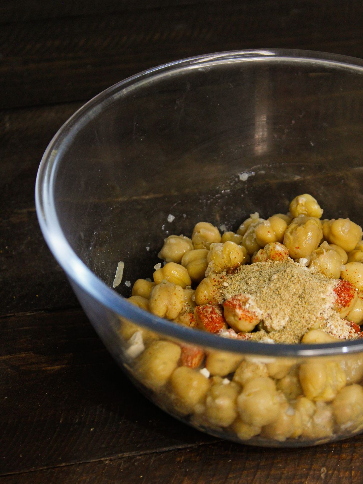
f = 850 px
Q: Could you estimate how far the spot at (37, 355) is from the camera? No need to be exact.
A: Approximately 10 in.
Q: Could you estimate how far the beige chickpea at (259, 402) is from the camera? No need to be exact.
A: Approximately 8 in.
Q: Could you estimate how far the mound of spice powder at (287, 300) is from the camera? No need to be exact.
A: Approximately 9 in.
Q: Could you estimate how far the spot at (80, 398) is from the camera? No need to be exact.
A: Approximately 10 in.
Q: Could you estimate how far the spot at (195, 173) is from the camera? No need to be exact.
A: Approximately 11 in.
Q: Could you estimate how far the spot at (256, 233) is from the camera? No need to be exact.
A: Approximately 10 in.
